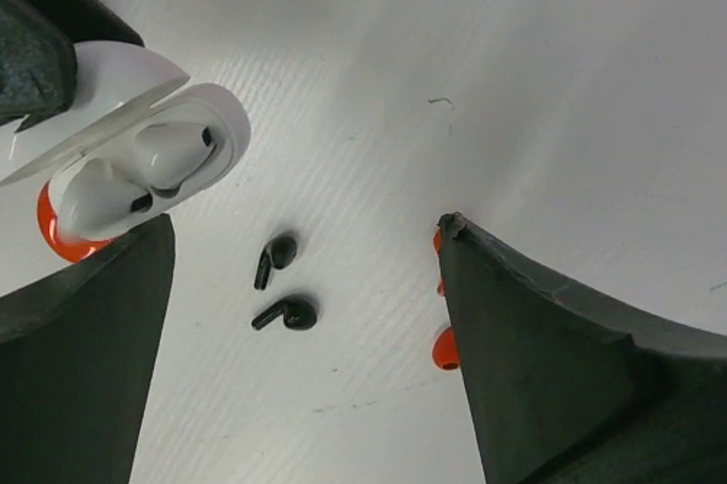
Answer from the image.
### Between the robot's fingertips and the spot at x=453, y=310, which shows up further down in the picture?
the spot at x=453, y=310

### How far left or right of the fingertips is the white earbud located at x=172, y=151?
26 millimetres left

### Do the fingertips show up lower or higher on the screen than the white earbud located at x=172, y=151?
lower

